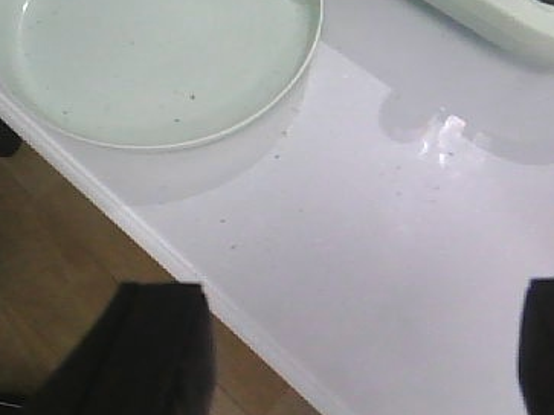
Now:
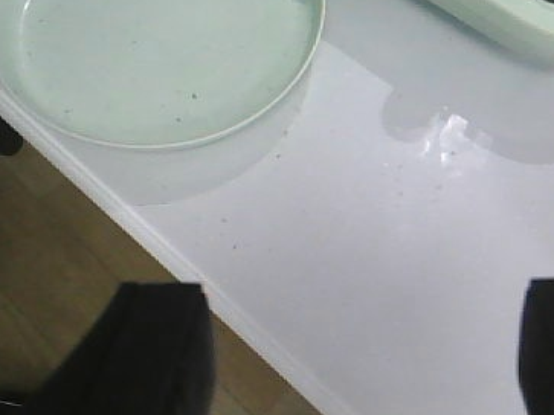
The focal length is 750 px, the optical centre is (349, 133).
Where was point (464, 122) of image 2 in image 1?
[462, 123]
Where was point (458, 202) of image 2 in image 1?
[456, 202]
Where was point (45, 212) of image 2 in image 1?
[42, 214]
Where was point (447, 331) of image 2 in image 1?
[446, 332]
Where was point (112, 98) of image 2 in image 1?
[110, 99]
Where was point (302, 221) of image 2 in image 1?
[301, 222]
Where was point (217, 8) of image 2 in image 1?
[215, 9]
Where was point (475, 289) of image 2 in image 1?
[473, 289]
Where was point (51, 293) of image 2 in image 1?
[49, 295]
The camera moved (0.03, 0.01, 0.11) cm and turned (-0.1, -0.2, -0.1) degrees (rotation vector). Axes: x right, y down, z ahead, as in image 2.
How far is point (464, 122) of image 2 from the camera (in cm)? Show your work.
Match in image 1: (462, 123)
Lens distortion: small
Without the rotation = (462, 123) rotated by (0.1, 0.2, 0.1) degrees = (465, 122)
Parallax in x = 465 - 464 = 1 px, too small to triangulate
Estimated depth: about 41.9 cm
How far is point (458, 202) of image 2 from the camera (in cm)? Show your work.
Match in image 1: (456, 202)
Lens distortion: small
Without the rotation = (456, 202) rotated by (0.1, 0.2, 0.1) degrees = (459, 201)
Parallax in x = 459 - 458 = 1 px, too small to triangulate
Estimated depth: about 39.8 cm
